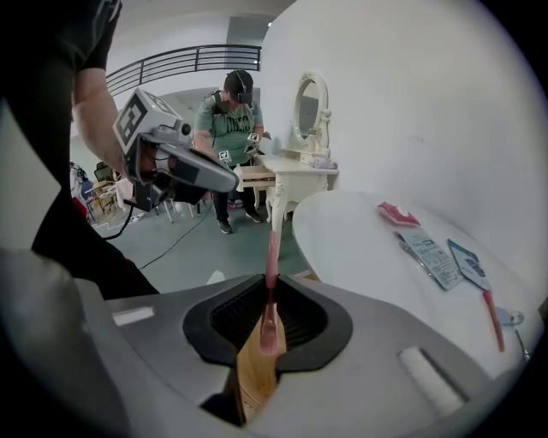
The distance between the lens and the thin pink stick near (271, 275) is 11.4 cm.
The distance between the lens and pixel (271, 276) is 11.3 cm.
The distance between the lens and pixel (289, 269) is 100.2 cm.
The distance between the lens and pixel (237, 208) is 201.9 cm.
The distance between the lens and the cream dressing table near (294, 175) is 76.3 cm.
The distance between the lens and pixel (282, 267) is 102.8 cm.
